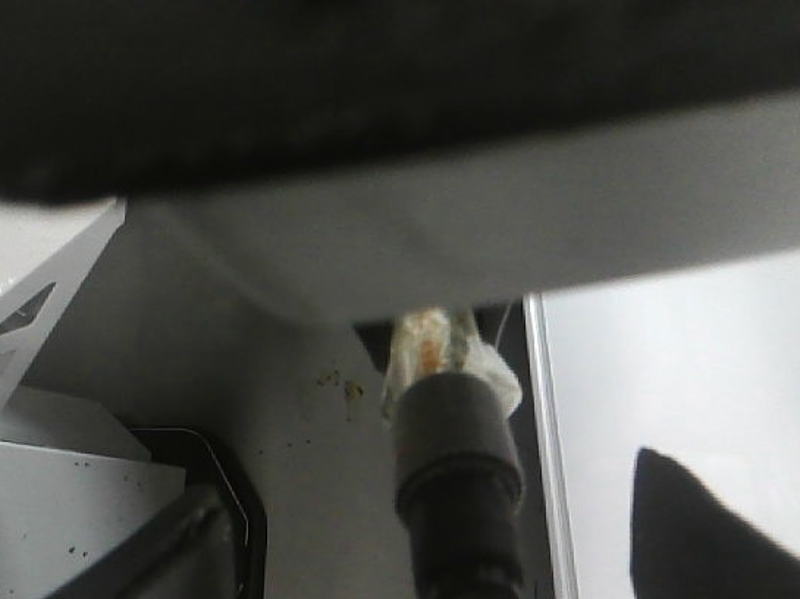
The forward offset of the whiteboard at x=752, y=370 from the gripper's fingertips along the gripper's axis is 0.261 meters.
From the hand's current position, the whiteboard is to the right.
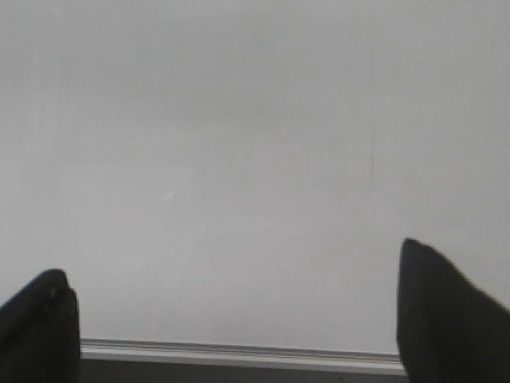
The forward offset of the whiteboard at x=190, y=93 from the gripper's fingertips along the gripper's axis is 0.217 meters.
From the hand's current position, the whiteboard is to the left.
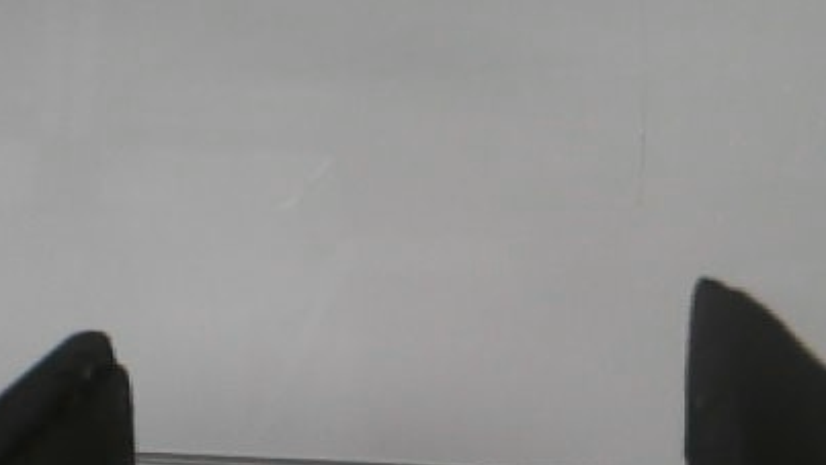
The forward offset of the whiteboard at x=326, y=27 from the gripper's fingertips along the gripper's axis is 0.217 meters.
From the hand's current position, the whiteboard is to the left.
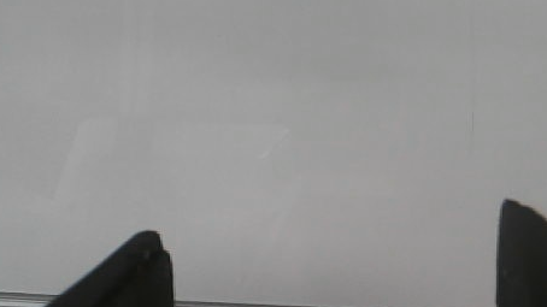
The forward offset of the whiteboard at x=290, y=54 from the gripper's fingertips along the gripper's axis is 0.217 meters.
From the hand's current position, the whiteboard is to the left.
